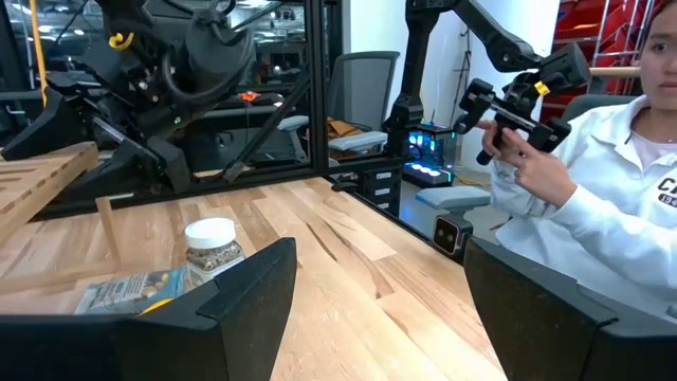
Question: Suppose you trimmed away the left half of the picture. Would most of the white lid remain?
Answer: no

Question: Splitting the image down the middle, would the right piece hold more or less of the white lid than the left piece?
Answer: less

